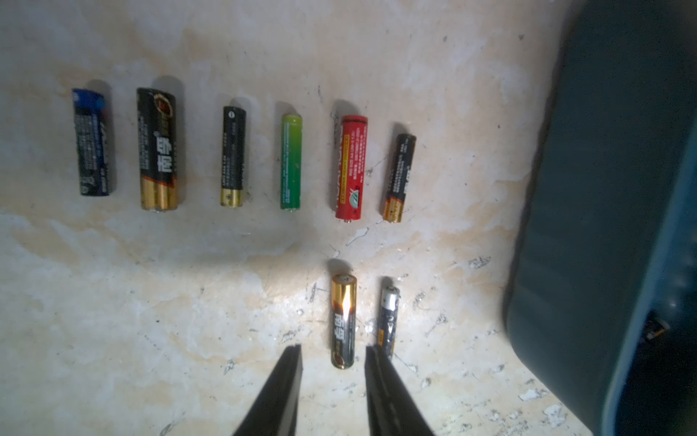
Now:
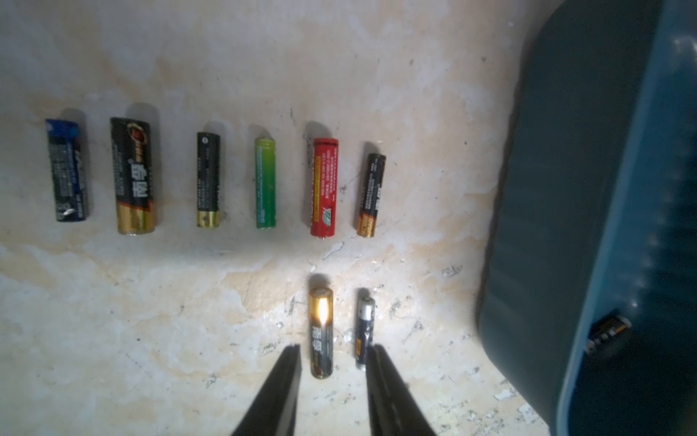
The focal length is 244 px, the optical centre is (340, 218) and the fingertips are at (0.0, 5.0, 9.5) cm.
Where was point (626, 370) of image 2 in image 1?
[664, 375]
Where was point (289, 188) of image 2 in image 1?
[314, 169]
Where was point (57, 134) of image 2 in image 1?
[83, 105]
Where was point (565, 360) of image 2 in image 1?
[613, 359]
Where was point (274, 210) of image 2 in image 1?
[299, 191]
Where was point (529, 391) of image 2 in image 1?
[566, 390]
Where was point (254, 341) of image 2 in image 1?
[273, 328]
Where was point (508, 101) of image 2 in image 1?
[545, 83]
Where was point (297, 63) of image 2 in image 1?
[327, 38]
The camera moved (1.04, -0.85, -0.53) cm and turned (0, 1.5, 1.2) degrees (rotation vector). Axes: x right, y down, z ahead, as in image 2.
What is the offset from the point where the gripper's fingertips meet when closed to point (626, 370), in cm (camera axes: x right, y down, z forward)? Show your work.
In image 1: (664, 375)
Lens distortion: small
Corrected for the turn = (664, 375) rotated by (0, -1.5, -1.2) degrees = (650, 363)
Disparity in x = 650 - 626 = 24 px
Pixels from centre = 650 - 340 = 310 px
Depth = (focal length * move right - pixels from centre * move ahead) / disparity = (244 * 1.04 - 310 * (-0.53)) / 24 = (253.76 - (-164.3)) / 24 = 418.06 / 24 = 17.4 cm
Right of the camera ~ 20.6 cm
Down from the camera ~ 10.2 cm
From the fingertips = (right, down, depth) - fingertips = (20.6, 10.2, 17.4) - (0.0, 5.0, 9.5) = (20.6, 5.2, 7.9) cm
Between the fingers? no
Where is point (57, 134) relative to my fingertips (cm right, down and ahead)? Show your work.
In image 1: (83, 105)
Lens distortion: small, but non-square pixels can throw off triangulation
Depth by eye ~ 10.4 cm
Right of the camera ~ -12.1 cm
Down from the camera ~ -3.4 cm
From the fingertips = (right, down, depth) - fingertips = (-12.1, -3.4, 10.4) - (0.0, 5.0, 9.5) = (-12.1, -8.4, 0.9) cm
Between the fingers? no
